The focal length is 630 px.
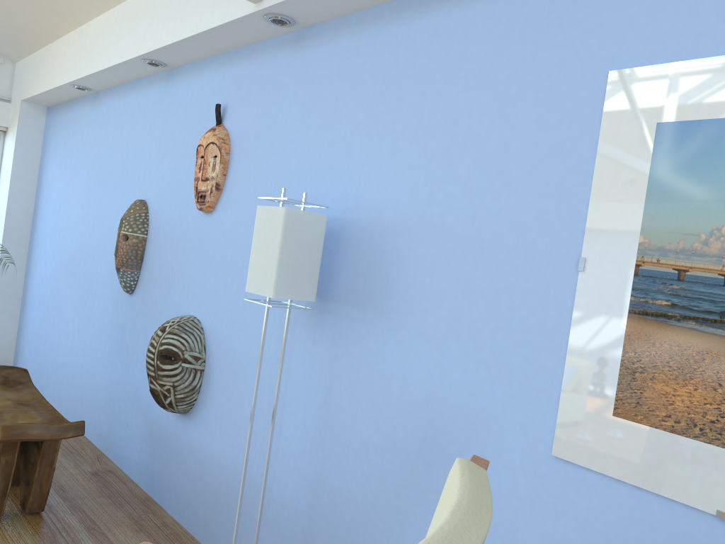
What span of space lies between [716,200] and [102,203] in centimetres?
365

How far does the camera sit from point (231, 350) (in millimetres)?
2689

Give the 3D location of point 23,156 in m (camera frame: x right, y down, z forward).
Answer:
(-2.77, -0.94, 5.13)

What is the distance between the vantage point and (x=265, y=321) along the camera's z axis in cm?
214

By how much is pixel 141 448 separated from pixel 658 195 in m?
2.81

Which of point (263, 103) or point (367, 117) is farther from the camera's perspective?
point (263, 103)

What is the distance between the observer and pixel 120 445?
346 centimetres

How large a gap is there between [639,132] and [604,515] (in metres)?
0.88

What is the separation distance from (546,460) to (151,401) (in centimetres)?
228

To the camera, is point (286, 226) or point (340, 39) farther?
point (340, 39)

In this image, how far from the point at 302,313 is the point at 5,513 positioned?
166 centimetres

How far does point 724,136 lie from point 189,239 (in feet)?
7.85

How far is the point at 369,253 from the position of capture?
82.4 inches

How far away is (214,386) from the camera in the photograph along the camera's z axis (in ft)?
9.06

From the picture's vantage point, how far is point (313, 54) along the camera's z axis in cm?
244

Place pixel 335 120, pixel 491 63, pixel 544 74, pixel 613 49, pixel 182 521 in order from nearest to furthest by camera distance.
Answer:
pixel 613 49, pixel 544 74, pixel 491 63, pixel 335 120, pixel 182 521

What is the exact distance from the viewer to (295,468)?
2.28 meters

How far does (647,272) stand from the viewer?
140 cm

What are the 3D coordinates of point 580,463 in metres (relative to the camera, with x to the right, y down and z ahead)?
(0.51, 0.45, 1.47)

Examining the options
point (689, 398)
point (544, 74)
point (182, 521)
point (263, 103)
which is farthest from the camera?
point (182, 521)

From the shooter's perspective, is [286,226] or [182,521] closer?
[286,226]

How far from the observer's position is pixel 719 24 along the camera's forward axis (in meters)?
1.34

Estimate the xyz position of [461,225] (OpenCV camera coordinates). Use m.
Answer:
(0.29, -0.13, 1.81)
